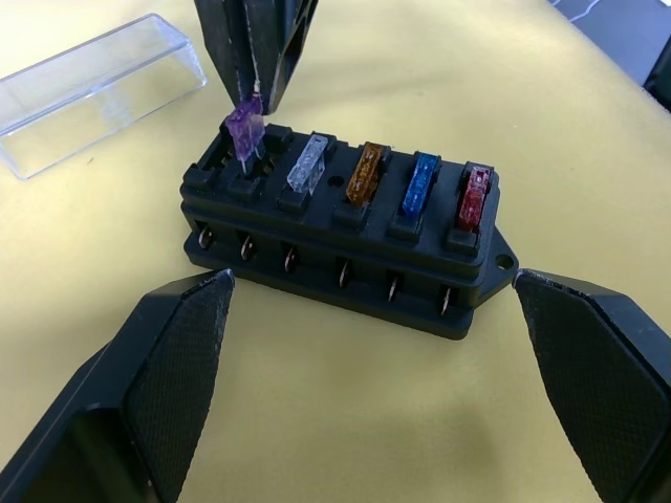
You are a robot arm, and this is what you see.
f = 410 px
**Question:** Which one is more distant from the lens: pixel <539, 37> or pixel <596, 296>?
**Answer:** pixel <539, 37>

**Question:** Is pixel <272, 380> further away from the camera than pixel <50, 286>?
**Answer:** no

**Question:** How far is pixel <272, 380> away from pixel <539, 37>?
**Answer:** ~0.221 m

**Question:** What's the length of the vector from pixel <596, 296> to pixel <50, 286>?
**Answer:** ~0.159 m

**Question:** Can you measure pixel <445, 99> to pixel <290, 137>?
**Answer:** ~0.092 m

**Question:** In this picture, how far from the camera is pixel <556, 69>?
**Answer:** ~0.205 m

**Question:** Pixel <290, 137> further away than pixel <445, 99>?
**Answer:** no

